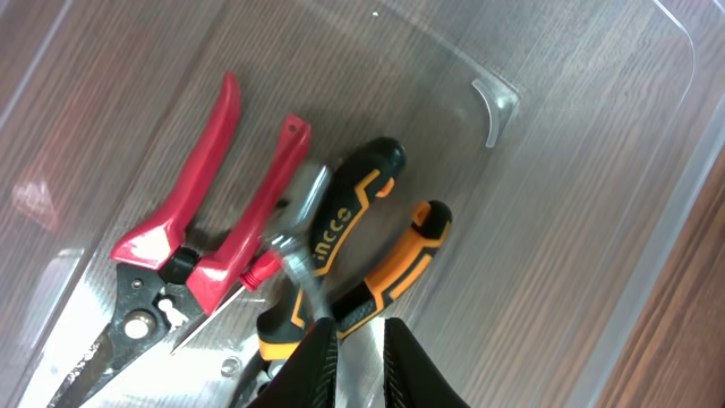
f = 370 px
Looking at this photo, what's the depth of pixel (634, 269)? 0.245 m
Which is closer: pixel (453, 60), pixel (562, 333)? pixel (453, 60)
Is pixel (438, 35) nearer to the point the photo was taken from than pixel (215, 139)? no
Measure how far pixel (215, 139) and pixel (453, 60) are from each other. 0.129 m
